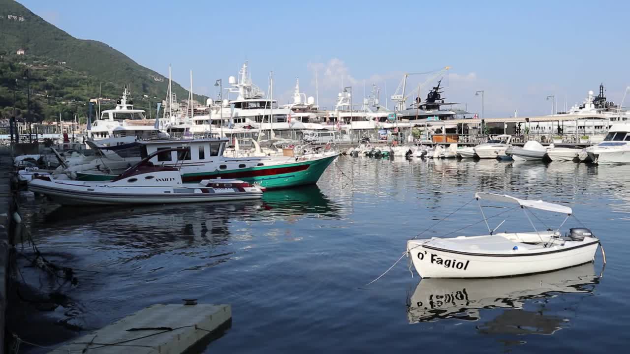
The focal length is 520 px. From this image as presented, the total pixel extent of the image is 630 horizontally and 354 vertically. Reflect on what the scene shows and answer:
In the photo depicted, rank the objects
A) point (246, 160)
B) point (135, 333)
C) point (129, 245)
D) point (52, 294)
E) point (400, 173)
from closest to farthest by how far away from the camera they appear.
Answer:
point (135, 333), point (52, 294), point (129, 245), point (246, 160), point (400, 173)

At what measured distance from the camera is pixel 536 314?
11.9m

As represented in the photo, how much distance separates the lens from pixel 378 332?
10.8 meters

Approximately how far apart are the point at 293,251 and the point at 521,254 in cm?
731

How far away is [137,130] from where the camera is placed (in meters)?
60.8

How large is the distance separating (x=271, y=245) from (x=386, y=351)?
30.9 feet

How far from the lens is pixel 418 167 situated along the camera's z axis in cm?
5672

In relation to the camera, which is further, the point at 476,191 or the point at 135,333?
the point at 476,191

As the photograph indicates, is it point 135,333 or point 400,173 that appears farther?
point 400,173

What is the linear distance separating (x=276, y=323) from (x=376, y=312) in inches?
92.3

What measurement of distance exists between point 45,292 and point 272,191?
22.3 metres

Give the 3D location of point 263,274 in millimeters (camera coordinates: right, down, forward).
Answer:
(-1471, 2794, 14984)

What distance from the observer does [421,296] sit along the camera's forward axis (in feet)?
42.8

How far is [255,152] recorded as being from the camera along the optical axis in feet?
143

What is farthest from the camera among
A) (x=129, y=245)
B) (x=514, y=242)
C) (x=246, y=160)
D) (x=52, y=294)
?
(x=246, y=160)

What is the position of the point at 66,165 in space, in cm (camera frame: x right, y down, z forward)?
(-1690, -79, 3566)

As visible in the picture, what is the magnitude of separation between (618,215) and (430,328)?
17.9m

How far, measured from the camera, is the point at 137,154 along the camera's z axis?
127 feet

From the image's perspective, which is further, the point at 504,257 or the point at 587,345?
the point at 504,257

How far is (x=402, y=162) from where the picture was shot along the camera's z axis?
212ft

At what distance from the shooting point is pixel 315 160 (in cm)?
3612

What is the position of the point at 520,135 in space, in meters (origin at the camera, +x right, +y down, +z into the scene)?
(31.15, -6.29, 79.25)

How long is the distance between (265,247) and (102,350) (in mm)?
9954
